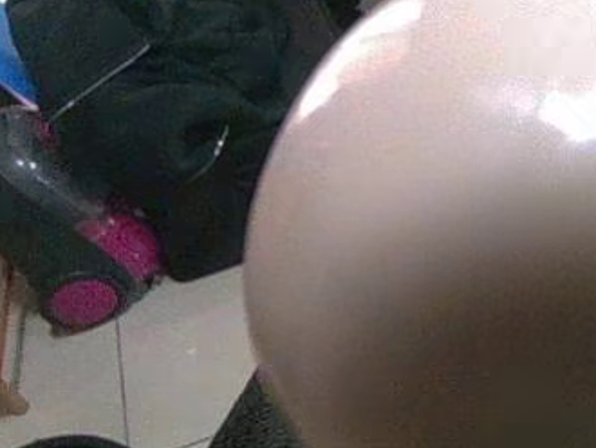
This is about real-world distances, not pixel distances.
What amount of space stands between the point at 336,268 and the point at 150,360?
1012 mm

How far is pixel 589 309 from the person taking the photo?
4.7cm

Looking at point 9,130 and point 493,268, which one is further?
point 9,130

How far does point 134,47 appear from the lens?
94.0 cm

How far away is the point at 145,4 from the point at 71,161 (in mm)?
231

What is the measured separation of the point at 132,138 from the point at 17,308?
0.397 metres

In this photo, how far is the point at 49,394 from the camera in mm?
1039

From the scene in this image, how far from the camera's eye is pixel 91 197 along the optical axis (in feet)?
3.215

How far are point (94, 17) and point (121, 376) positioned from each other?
46.7 centimetres

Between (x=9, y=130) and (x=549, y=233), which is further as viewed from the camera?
(x=9, y=130)

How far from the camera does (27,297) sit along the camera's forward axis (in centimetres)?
115.1

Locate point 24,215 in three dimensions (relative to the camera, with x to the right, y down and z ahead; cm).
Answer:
(-33.2, -1.1, 95.9)

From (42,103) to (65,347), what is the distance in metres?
0.345

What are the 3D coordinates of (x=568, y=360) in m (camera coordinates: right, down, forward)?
(0.018, 0.009, 0.048)

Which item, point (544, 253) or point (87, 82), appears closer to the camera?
point (544, 253)

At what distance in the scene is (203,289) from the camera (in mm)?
1085

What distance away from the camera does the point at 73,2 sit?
981 mm

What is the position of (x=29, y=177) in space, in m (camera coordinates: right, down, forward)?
(-0.323, -0.057, 0.953)

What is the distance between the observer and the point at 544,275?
1.85 inches

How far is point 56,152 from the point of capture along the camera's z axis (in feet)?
3.175

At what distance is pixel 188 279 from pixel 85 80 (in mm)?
318
